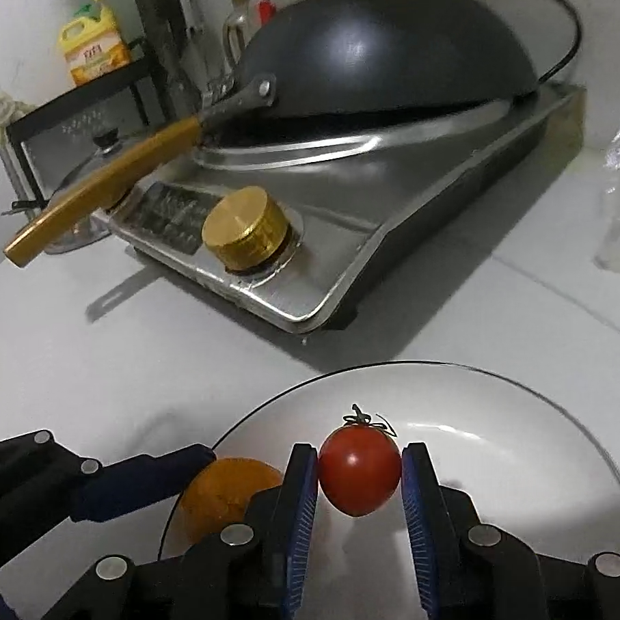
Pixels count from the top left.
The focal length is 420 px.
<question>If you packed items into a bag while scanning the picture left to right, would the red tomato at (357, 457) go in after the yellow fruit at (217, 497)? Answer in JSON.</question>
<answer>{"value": "yes"}</answer>
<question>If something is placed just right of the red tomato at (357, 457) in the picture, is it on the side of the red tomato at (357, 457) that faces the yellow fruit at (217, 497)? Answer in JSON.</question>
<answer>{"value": "no"}</answer>
